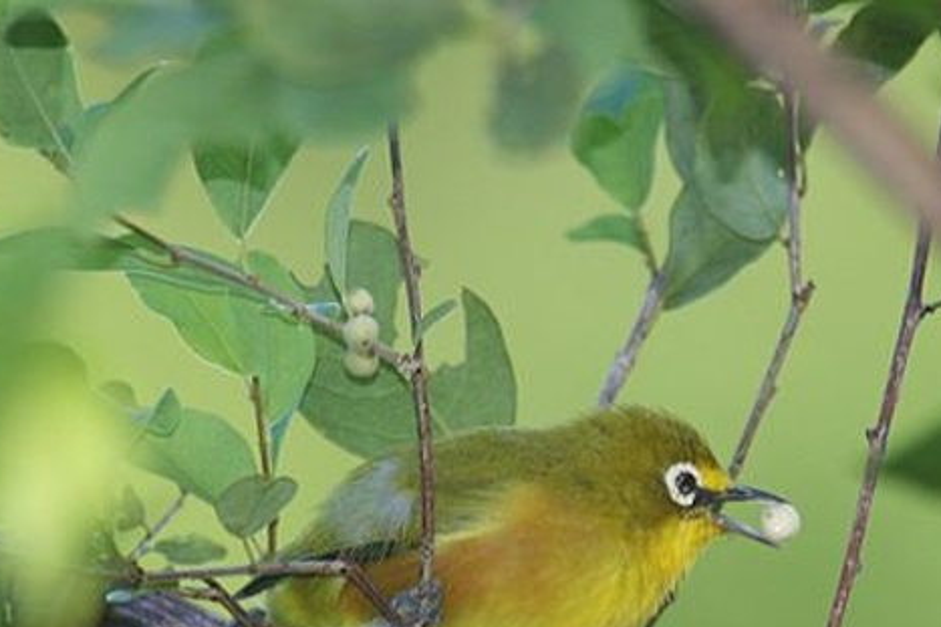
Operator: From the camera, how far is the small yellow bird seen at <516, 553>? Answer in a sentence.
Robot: The depth at the small yellow bird seen at <516, 553> is 75.1 centimetres.
